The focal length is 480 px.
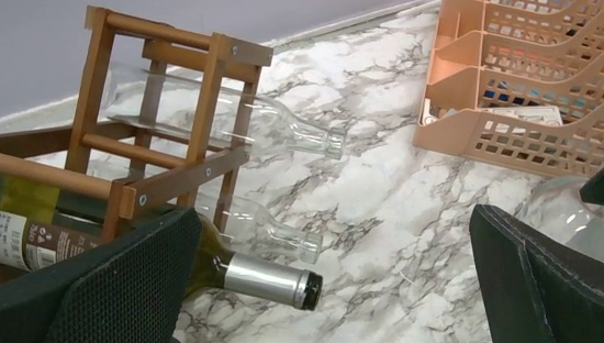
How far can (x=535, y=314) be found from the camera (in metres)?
0.097

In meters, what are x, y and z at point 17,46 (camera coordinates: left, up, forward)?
(0.338, 0.150, 0.602)

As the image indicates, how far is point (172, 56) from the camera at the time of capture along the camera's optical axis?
490 mm

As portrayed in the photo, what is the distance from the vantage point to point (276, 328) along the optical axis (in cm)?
49.1

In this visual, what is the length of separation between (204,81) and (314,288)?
7.40 inches

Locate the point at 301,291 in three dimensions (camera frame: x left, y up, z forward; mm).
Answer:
(-1, -86, 344)

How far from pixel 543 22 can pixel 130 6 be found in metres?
0.595

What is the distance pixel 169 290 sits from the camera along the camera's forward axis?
13.1cm

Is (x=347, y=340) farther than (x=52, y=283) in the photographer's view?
Yes

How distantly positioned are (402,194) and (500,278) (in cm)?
47.3

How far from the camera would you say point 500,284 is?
0.120 metres

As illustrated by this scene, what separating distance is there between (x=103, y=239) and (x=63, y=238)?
57 millimetres

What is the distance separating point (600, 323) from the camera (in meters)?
0.071

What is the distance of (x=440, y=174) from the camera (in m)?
0.606

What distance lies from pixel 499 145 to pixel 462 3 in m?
0.253

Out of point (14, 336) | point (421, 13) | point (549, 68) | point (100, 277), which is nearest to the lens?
point (14, 336)

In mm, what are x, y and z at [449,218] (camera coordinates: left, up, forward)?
(-181, -57, 566)

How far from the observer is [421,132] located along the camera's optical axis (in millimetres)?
610

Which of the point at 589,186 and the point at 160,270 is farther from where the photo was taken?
the point at 589,186

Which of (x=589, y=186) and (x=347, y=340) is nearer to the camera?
(x=589, y=186)

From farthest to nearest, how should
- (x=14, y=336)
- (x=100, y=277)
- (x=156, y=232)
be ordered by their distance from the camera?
(x=156, y=232)
(x=100, y=277)
(x=14, y=336)

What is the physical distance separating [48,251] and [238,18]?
0.463 m

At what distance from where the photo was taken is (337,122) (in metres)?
0.657
